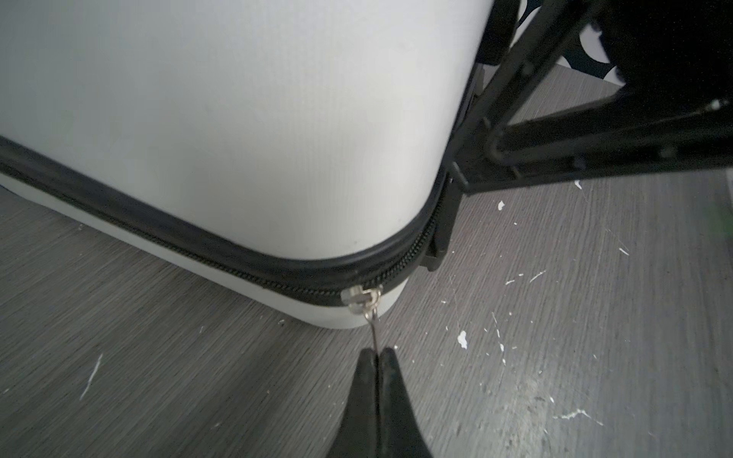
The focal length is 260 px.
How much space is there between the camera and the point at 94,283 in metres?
0.189

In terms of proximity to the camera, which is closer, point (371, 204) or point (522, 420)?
point (371, 204)

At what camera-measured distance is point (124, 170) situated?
87 mm

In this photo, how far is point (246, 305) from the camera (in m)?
0.189

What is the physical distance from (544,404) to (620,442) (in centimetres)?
4.6

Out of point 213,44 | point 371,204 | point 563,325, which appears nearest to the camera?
point 213,44

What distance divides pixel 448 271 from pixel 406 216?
146mm

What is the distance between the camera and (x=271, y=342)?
6.93 inches

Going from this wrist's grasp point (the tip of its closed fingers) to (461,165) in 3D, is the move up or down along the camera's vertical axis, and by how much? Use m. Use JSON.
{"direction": "up", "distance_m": 0.067}

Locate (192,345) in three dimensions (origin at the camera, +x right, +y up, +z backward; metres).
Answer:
(-0.122, -0.079, -0.171)

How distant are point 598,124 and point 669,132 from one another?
0.042ft

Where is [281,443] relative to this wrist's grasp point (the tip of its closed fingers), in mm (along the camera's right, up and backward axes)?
(-52, -69, -52)

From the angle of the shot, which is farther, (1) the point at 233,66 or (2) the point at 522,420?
(2) the point at 522,420

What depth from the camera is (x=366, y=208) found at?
2.88 inches

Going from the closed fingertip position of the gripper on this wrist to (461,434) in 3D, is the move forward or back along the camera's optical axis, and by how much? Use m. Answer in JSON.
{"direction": "forward", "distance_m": 0.062}

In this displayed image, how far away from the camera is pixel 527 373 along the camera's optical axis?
177mm

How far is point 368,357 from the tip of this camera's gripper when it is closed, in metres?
0.010

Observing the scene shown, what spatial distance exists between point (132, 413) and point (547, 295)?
29.4 centimetres

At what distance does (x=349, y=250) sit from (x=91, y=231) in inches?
10.29

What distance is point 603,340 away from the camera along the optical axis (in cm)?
19.4

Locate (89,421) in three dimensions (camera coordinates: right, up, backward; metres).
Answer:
(-0.162, -0.108, -0.146)

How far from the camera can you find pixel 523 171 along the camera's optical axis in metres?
0.078

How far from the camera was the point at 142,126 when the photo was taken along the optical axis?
0.072 metres

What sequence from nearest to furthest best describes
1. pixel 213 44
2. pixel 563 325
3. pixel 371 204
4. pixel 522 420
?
1. pixel 213 44
2. pixel 371 204
3. pixel 522 420
4. pixel 563 325

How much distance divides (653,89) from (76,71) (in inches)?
5.74

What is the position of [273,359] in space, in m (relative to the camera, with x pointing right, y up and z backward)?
(-0.067, -0.087, -0.170)
